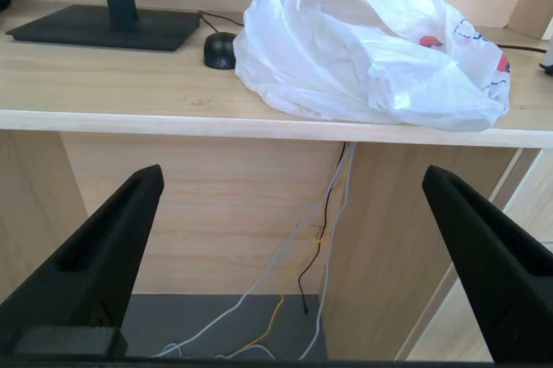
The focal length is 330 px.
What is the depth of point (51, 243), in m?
0.809
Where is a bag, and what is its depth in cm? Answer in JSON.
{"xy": [374, 54], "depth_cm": 21.3}
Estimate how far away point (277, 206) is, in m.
0.961
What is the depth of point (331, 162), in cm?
87.4
